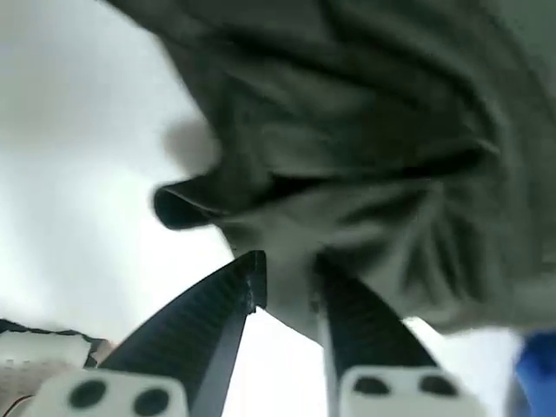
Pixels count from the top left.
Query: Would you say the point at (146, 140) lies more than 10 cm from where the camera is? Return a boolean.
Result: true
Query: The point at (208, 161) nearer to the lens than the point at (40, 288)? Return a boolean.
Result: true
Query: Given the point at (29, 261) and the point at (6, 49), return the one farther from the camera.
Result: the point at (29, 261)
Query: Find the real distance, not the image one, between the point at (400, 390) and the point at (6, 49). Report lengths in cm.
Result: 16.6 cm
